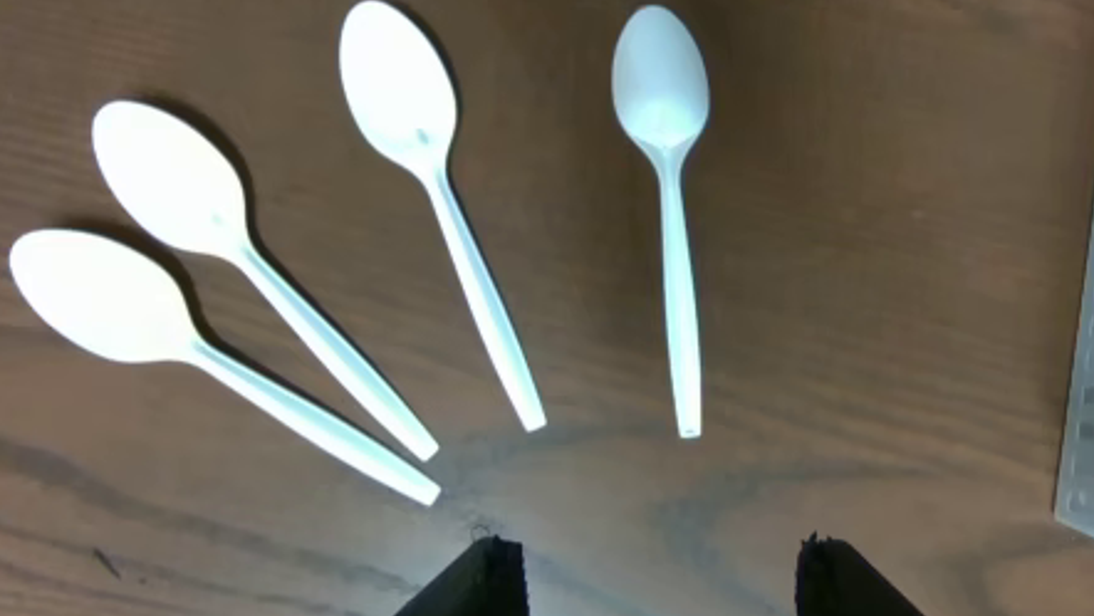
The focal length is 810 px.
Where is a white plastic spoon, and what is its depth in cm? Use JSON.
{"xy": [169, 174], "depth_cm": 29.1}
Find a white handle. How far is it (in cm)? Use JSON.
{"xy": [308, 419], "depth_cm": 29.2}
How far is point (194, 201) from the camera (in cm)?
29.2
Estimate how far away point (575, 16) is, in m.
0.317
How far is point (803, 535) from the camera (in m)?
0.305
